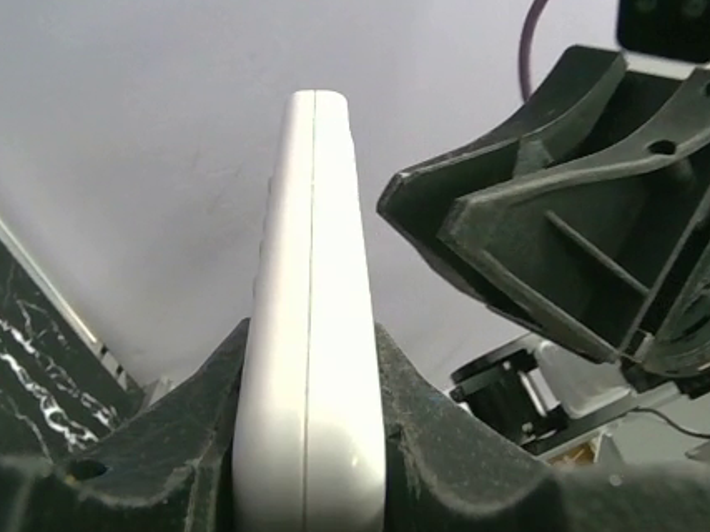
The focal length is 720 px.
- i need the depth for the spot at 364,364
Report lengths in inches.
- Roughly 3.5 in.
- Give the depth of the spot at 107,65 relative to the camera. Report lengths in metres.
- Maybe 0.711 m.
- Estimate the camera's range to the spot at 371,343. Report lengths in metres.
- It's 0.095 m away.
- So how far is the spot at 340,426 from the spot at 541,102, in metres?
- Close to 0.201 m.
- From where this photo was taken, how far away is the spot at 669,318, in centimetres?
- About 23.8 cm from the camera.
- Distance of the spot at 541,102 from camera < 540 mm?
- yep
